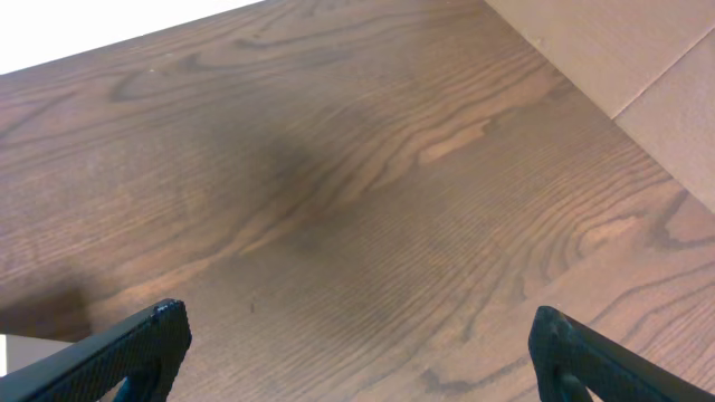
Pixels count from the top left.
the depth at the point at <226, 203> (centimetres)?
38.5 centimetres.
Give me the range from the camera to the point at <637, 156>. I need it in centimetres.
46.0 centimetres.
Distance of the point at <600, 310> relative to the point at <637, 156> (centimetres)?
22.4 centimetres.
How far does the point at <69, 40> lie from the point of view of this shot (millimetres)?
444 millimetres.
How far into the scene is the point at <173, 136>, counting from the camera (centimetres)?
41.8 centimetres.
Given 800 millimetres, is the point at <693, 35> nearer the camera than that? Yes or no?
Yes.
